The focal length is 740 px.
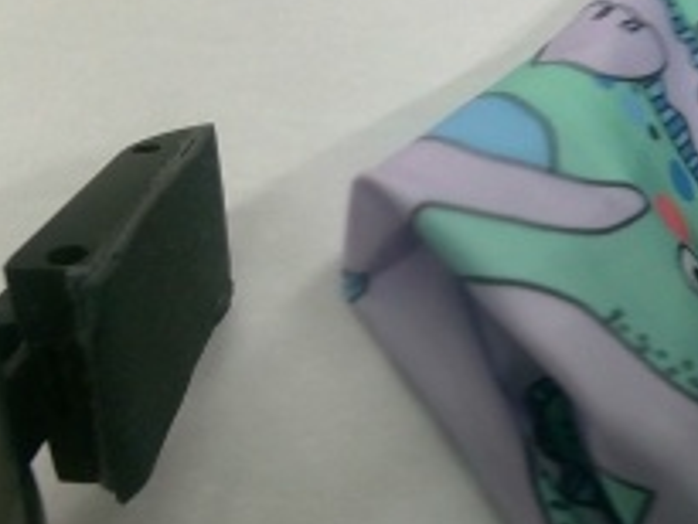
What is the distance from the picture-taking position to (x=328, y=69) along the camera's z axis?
122 millimetres

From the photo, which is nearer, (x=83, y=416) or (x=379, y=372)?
(x=83, y=416)

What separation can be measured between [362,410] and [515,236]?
0.036 meters

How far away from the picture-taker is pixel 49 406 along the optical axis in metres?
0.073

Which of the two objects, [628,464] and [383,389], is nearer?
[628,464]

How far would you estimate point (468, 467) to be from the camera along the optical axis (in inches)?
4.10

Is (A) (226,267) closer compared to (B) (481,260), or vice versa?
(B) (481,260)

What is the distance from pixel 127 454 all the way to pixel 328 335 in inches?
1.48

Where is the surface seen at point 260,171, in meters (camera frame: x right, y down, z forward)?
(-0.013, -0.014, 0.115)

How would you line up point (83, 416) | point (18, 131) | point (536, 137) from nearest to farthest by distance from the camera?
point (83, 416), point (536, 137), point (18, 131)

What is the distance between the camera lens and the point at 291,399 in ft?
0.346

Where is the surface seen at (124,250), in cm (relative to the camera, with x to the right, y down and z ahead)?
(-2.1, -0.1, 7.4)

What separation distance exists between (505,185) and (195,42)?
0.060 meters

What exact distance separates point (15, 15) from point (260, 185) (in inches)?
1.85

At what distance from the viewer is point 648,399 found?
0.079 meters

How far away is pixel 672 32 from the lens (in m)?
0.116

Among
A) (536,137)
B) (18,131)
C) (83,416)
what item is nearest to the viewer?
(83,416)

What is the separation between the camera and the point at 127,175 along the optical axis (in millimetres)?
85

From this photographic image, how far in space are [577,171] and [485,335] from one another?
0.080ft

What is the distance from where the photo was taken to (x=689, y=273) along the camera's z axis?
8.2 centimetres

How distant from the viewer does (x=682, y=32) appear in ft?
0.383

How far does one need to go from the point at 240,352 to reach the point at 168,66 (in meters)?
0.047

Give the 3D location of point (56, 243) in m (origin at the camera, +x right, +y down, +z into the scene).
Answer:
(-0.027, -0.002, 0.072)
